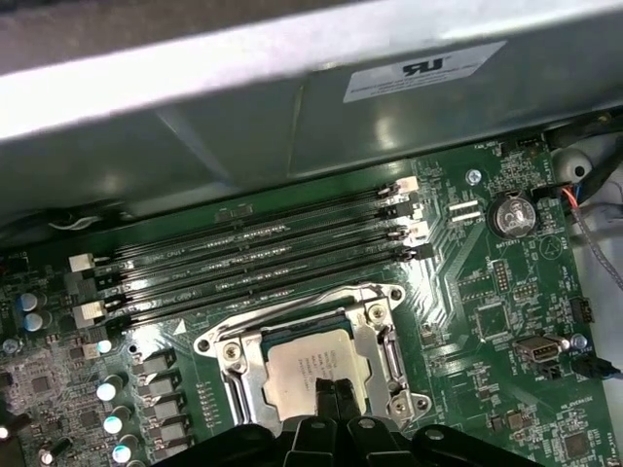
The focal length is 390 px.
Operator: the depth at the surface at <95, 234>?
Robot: 0.175 m
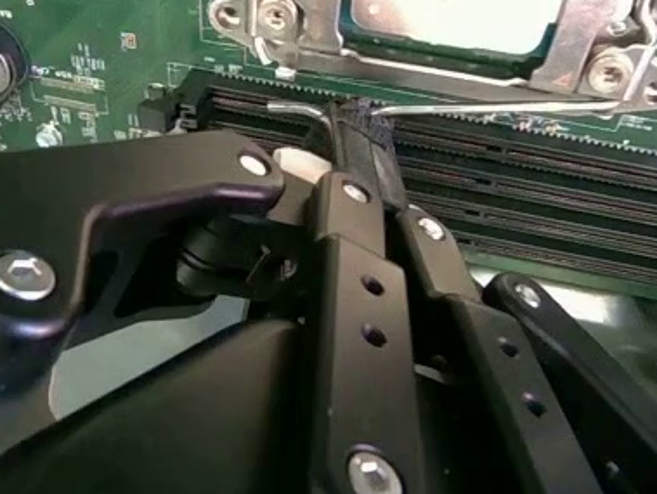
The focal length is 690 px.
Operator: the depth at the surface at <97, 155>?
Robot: 0.096 m
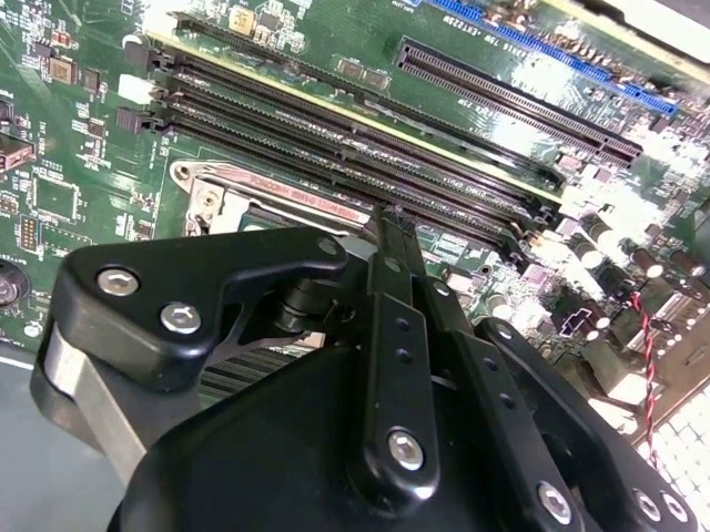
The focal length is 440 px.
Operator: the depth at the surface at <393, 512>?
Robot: 0.060 m
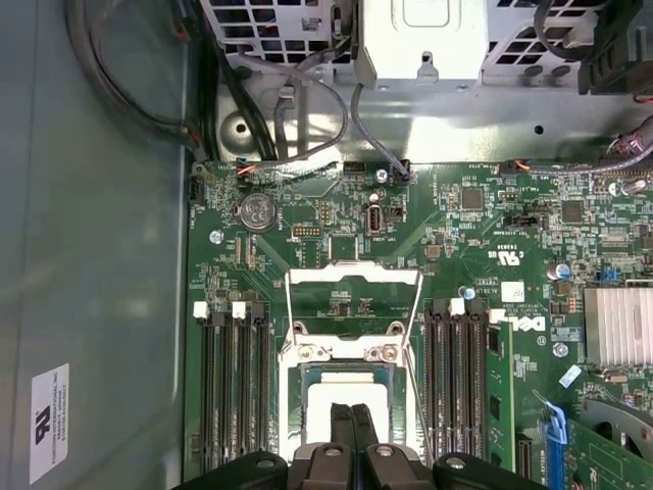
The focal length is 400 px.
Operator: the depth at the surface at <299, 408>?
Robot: 0.222 m
